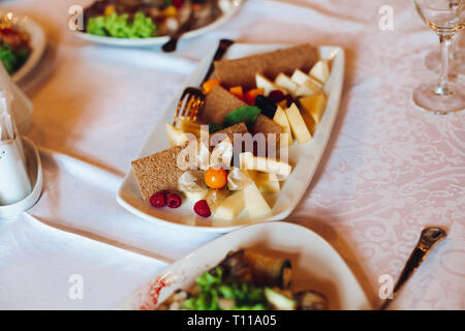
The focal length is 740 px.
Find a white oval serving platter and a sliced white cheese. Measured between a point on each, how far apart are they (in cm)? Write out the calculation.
White oval serving platter: at (297, 155), depth ~ 88.1 cm
Sliced white cheese: at (264, 164), depth ~ 83.6 cm
Difference in the image plane ~ 4.3 cm
Depth difference = 88.1 - 83.6 = 4.5 cm
Straight-line distance = sqrt(difference in the image plane**2 + depth difference**2) = sqrt(4.3**2 + 4.5**2) = 6.2 cm
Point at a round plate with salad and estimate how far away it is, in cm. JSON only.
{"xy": [256, 275], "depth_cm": 70.3}
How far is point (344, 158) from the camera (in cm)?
87.8
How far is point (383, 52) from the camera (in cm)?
105.1
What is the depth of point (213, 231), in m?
0.784
